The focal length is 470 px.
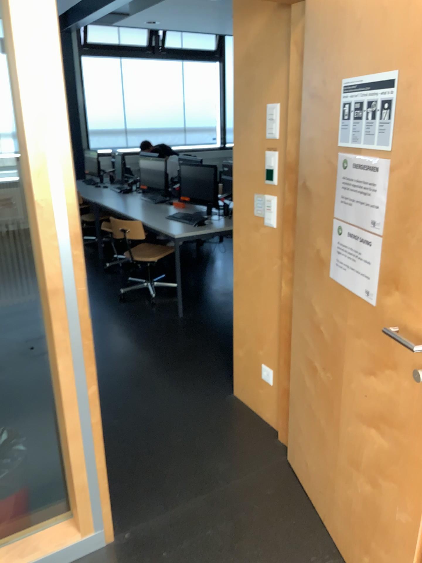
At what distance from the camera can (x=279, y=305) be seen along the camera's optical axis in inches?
87.4

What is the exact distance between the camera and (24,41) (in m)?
1.28

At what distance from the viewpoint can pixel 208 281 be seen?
4797 mm

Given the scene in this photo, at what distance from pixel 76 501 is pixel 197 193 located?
3.32 metres

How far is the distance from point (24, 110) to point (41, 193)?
235 mm

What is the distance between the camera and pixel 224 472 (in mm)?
2223

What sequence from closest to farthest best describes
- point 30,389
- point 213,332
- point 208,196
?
point 30,389 < point 213,332 < point 208,196

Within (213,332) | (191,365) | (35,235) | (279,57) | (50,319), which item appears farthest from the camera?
(213,332)

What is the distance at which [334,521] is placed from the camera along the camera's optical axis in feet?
5.88

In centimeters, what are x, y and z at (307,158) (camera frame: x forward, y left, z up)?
(175, -36, 43)

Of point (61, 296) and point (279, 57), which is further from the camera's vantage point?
point (279, 57)

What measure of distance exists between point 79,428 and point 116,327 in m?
2.18

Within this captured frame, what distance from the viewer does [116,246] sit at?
439 centimetres

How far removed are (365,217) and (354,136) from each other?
248mm

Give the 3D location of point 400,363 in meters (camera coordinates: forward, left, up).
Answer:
(1.27, -0.51, -0.24)

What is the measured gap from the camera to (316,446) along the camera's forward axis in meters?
1.89

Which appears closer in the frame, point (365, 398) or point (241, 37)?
point (365, 398)

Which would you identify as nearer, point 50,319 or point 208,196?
point 50,319

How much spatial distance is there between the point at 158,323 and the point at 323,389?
2.30 metres

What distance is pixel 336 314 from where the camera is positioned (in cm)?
162

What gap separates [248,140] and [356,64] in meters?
0.95

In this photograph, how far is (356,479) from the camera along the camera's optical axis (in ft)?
5.19

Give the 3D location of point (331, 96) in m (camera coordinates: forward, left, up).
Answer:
(1.52, -0.39, 0.57)
